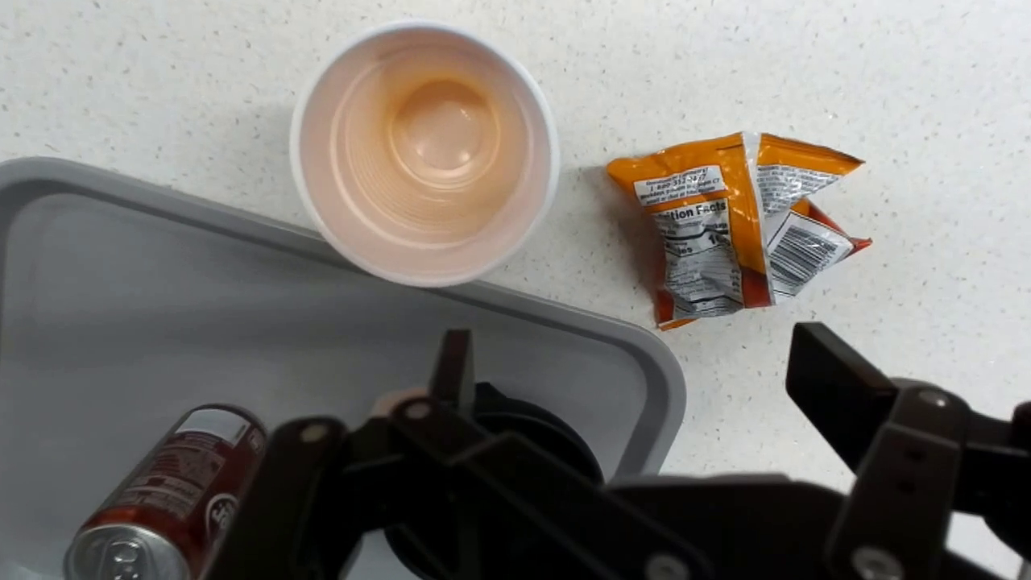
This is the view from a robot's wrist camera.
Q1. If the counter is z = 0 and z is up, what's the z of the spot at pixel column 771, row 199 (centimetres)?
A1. 5.7

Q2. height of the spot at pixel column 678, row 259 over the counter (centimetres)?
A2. 4.4

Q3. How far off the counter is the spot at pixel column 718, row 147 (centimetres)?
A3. 4.2

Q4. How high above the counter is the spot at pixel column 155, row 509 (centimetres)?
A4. 9.7

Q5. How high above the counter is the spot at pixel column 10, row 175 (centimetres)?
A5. 1.7

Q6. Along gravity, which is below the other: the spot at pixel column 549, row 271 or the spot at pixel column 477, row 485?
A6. spot at pixel column 549, row 271

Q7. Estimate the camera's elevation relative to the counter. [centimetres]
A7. 32.7

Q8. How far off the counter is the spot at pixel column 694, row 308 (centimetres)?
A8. 2.6

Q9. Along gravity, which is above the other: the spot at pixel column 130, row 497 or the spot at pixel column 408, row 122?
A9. spot at pixel column 130, row 497

